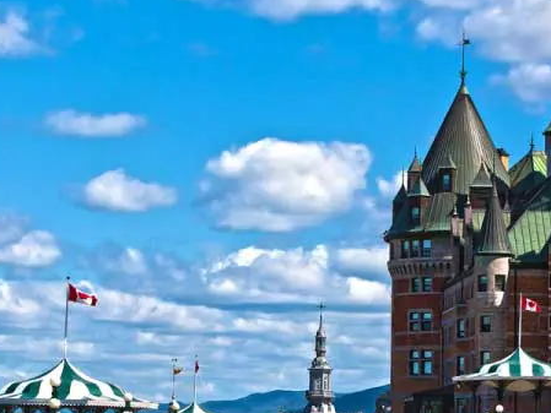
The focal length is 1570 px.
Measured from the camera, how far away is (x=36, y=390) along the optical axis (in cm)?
6828

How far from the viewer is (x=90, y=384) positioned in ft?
232

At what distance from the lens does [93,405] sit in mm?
69187

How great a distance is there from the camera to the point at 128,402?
6760cm

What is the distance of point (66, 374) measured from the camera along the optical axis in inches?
2776

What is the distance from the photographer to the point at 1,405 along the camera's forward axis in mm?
68926

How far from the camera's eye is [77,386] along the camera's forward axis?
229ft

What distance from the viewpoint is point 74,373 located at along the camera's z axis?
7082 centimetres
